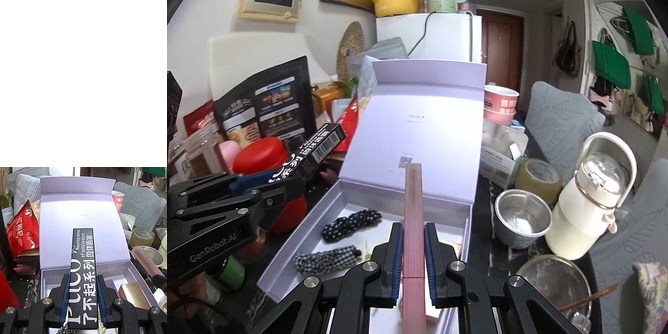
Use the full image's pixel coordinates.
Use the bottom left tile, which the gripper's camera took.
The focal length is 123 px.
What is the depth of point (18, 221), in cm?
30.1
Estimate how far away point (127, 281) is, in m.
0.308
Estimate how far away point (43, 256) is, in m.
0.264
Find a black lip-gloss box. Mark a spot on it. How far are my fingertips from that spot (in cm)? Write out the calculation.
Where the fingertips would meet: at (81, 278), depth: about 13.1 cm
Black lip-gloss box: at (82, 271), depth: about 11.4 cm
Forward = object depth - fingertip depth = 11.4 - 13.1 = -1.7 cm
Right of the fingertips: about 0.1 cm
Down from the fingertips: about -1.1 cm
Distance = sqrt(forward^2 + right^2 + down^2) = sqrt((-1.7)^2 + 0.1^2 + (-1.1)^2) = 2.0 cm
